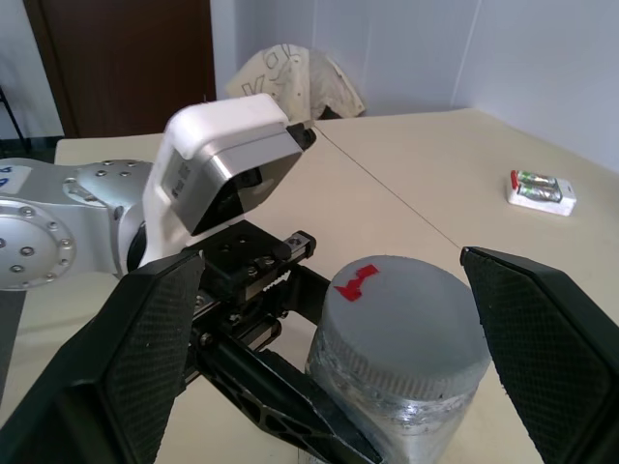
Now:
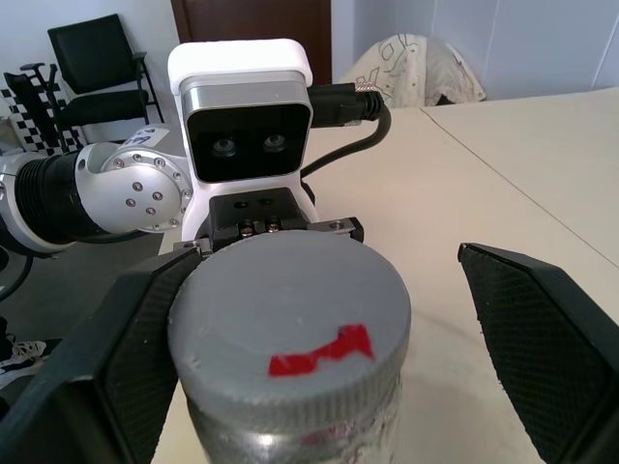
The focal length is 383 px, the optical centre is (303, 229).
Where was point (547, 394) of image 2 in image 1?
on the gripper
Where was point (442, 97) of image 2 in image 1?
[326, 108]
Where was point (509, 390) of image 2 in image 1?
on the gripper
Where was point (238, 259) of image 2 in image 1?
moved
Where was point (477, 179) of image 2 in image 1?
[370, 196]
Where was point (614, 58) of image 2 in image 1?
[466, 82]
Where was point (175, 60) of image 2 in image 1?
moved
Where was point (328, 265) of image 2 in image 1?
moved
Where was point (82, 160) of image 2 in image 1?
out of view
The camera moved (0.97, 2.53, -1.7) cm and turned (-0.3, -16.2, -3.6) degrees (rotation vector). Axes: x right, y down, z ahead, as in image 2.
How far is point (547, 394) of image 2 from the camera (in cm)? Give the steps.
Match in image 1: it moves with the camera, so can't triangulate
Estimated depth: about 6.7 cm
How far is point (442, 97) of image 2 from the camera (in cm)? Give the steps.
Match in image 1: (326, 108)
Lens distortion: small
Corrected for the turn = (326, 108) rotated by (0.3, 16.2, 3.6) degrees = (448, 103)
Disparity in x = 448 - 442 = 6 px, too small to triangulate
Estimated depth: about 115.3 cm
